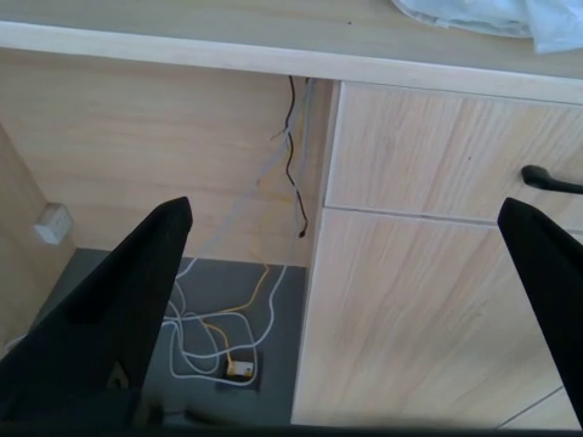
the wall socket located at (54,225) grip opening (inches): 3.1
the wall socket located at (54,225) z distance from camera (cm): 110.0
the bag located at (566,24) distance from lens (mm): 236
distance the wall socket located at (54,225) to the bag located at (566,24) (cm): 122.5
